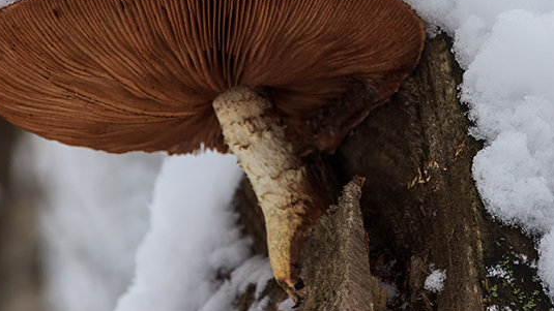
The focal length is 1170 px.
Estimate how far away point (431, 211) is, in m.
0.187
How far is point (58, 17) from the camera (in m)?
0.178
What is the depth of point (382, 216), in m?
0.198
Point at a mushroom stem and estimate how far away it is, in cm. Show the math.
Position in the image: (270, 177)
Endpoints: (240, 85), (297, 296)
Apparent size = sqrt((297 - 240)^2 + (296 - 85)^2) = 219 px
True size: about 3.8 cm
Depth = focal length * true size / apparent size = 1170 * 3.8 / 219 = 20.3 cm
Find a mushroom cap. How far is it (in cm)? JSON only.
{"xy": [188, 59], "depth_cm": 19.8}
